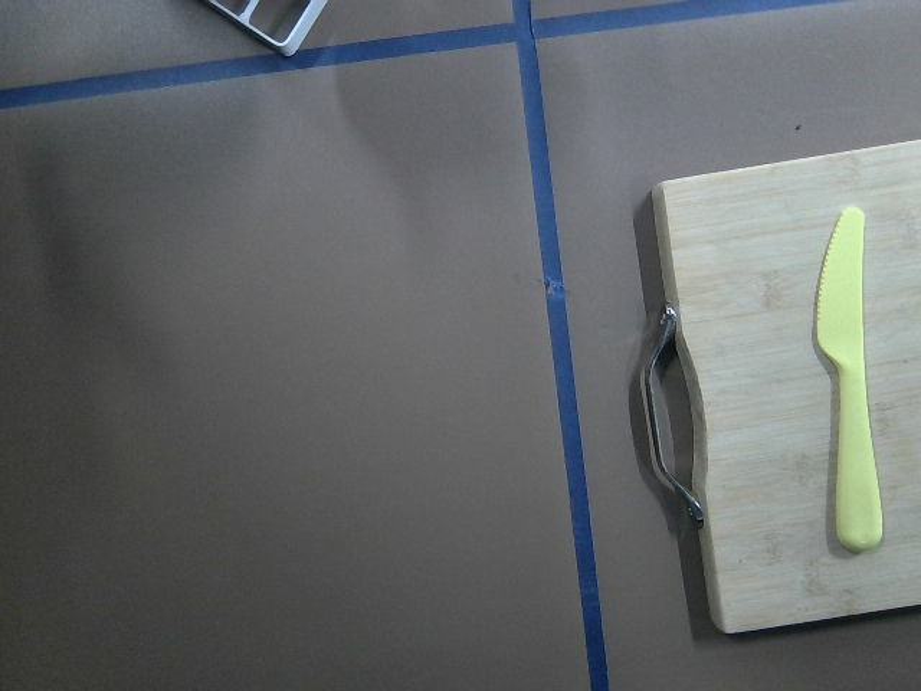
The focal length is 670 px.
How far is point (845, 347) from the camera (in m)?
0.34
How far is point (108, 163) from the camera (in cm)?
35.4
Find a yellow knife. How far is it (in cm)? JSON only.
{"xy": [839, 305], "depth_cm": 33.9}
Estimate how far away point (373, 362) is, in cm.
35.7
